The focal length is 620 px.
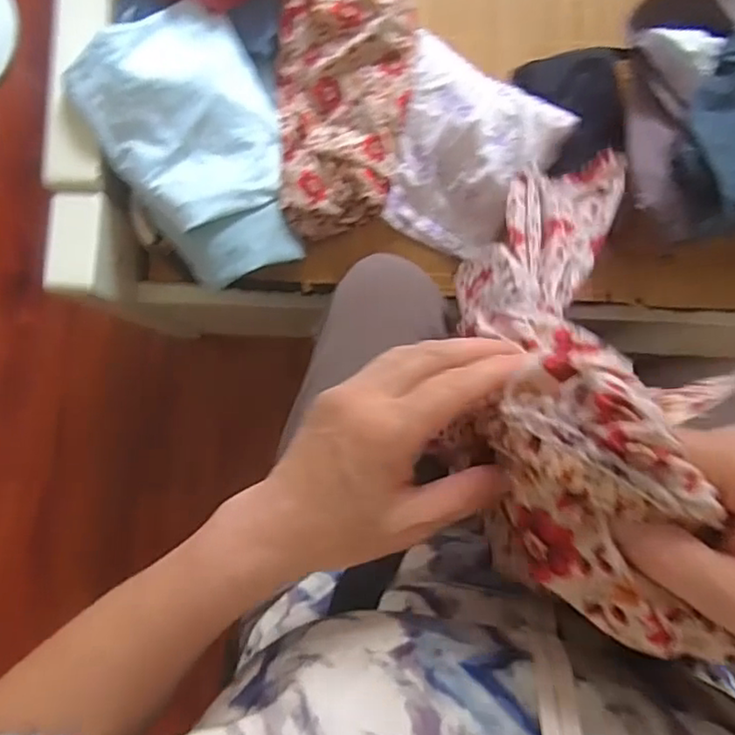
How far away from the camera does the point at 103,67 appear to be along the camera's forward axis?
53.6 cm

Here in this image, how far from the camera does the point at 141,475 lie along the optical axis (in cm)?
115.3

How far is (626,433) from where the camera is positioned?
234mm

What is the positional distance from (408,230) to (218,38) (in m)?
0.265

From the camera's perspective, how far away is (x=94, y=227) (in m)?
0.577

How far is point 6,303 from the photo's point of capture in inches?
40.37

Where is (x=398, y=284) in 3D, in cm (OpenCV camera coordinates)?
(2.2, -8.3, 59.9)

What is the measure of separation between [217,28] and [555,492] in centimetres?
54.1

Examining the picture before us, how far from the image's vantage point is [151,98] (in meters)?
0.554

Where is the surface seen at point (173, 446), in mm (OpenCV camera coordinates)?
(-402, 153, 1206)

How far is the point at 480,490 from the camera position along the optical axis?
11.85 inches

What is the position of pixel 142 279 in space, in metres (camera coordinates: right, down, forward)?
(-0.265, -0.105, 0.679)

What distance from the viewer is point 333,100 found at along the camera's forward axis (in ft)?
2.026

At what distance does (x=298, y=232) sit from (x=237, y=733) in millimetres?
469

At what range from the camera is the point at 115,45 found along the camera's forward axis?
53.7cm

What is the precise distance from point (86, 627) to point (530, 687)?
0.718 ft

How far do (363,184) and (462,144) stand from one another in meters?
0.106

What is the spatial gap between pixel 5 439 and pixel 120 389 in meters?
0.223
